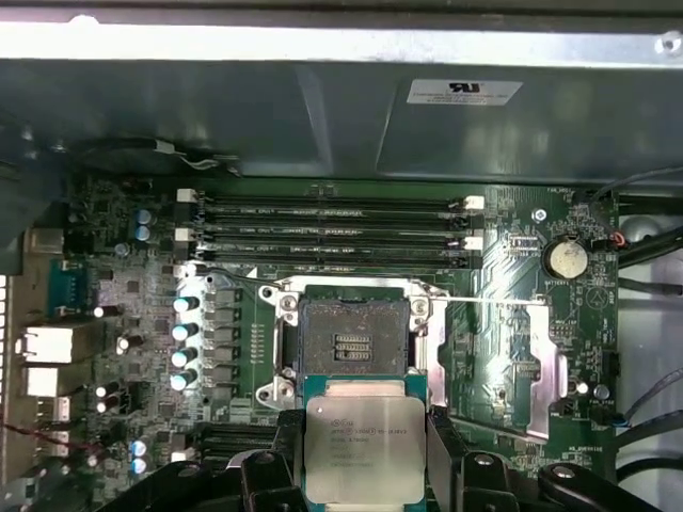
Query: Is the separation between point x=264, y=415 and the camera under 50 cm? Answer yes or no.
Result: Yes.
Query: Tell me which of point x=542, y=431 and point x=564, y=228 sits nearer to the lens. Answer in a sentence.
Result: The nearer to the camera, of point x=542, y=431 and point x=564, y=228, is point x=542, y=431.
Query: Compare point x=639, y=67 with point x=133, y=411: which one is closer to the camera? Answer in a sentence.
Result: Of point x=639, y=67 and point x=133, y=411, the shallower in depth is point x=639, y=67.
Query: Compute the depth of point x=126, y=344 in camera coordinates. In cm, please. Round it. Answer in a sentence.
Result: Along the camera's viewing axis, point x=126, y=344 is 22 cm out.
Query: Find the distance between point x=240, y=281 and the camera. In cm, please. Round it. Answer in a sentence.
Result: The camera is separated from point x=240, y=281 by 23 cm.
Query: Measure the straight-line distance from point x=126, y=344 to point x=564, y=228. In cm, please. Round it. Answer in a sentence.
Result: The direct distance between point x=126, y=344 and point x=564, y=228 works out to 24 cm.
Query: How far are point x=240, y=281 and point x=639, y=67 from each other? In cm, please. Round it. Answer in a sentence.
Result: The estimated distance from point x=639, y=67 to point x=240, y=281 is 19 cm.
